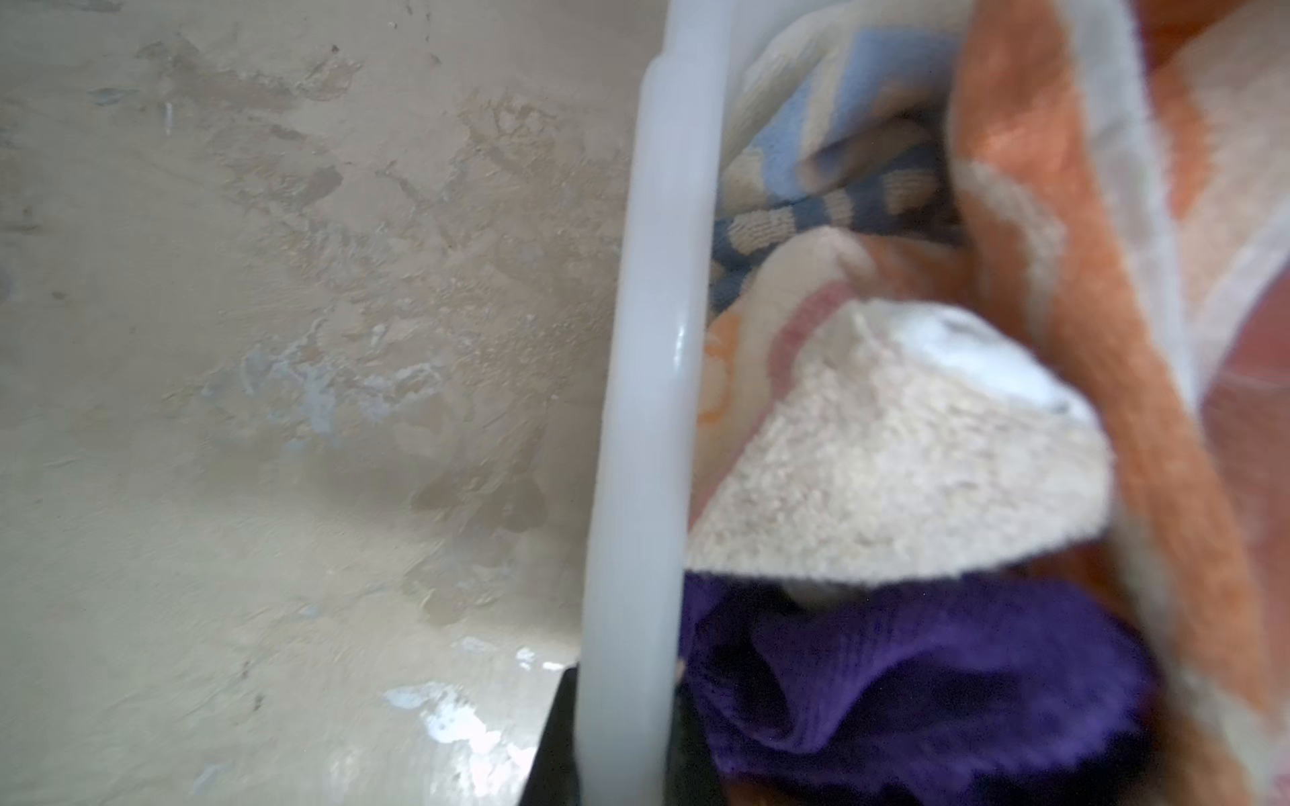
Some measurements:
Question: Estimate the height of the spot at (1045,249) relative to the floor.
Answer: 130 mm

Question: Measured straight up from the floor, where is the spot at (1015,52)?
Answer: 130 mm

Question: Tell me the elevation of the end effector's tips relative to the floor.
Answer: 83 mm

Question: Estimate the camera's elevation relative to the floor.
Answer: 181 mm

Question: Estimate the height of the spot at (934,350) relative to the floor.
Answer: 137 mm

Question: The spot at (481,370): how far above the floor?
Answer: 0 mm

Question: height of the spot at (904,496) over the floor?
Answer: 128 mm

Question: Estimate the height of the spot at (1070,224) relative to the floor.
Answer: 133 mm

